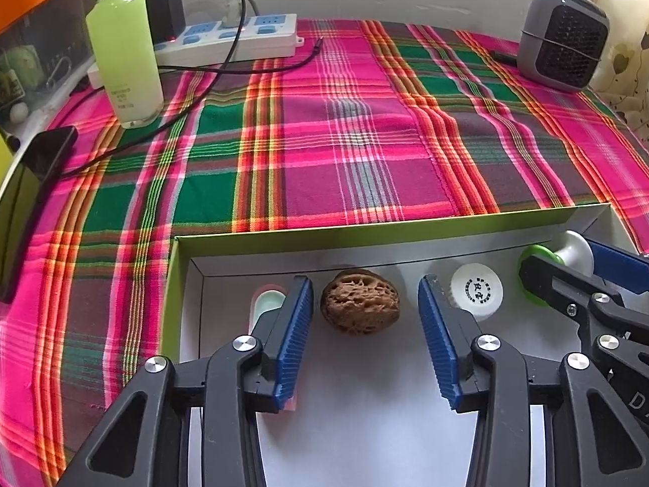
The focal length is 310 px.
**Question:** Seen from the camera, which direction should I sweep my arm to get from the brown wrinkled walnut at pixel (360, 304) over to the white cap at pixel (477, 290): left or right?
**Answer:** right

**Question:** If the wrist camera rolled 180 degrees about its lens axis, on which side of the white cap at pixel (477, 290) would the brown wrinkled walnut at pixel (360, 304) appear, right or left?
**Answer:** right

